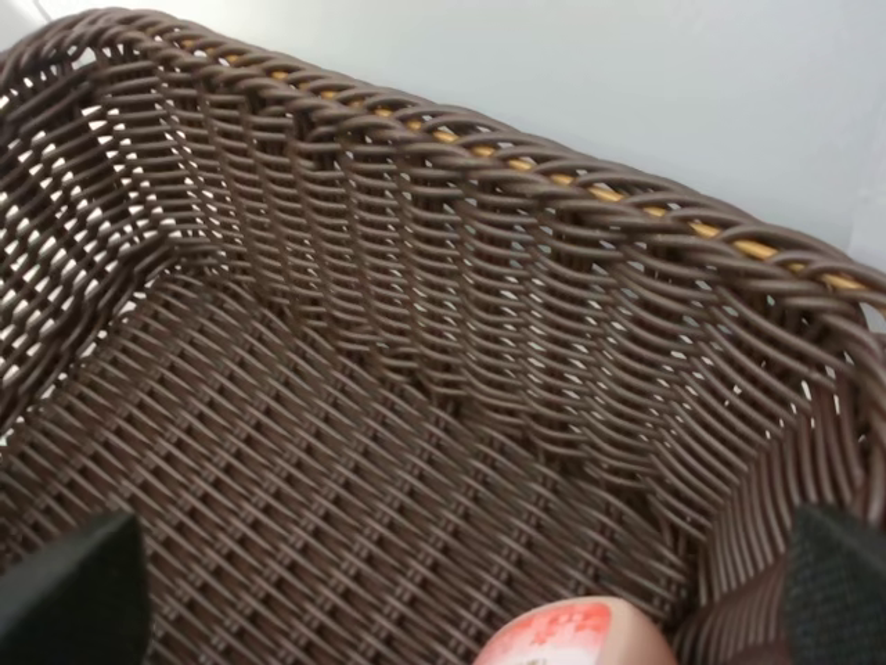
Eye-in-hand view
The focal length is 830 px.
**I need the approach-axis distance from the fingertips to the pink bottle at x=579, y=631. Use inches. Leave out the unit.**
2.0

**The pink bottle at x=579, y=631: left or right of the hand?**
right

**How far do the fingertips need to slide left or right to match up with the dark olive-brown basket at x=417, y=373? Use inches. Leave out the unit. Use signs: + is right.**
-0.5

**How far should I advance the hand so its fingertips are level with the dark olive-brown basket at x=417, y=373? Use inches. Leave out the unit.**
5.9

